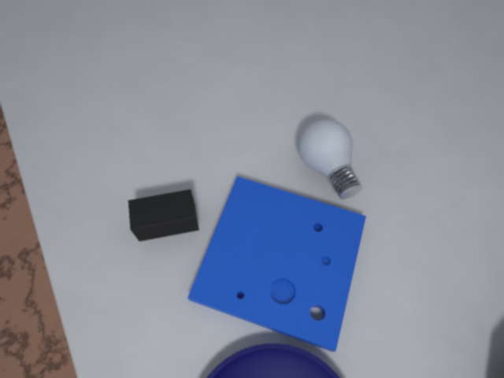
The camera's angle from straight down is 26 deg.
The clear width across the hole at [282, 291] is 23 millimetres.
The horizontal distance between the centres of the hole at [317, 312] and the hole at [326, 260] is 48 millimetres.
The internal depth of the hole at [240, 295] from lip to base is 10 millimetres.
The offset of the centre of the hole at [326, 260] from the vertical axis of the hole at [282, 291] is 50 millimetres.
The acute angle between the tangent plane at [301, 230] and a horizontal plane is 0 deg.
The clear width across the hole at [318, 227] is 9 millimetres.
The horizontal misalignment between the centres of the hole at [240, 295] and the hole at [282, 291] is 39 millimetres.
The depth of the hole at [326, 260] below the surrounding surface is 4 millimetres.
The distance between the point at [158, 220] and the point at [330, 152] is 176 millimetres.
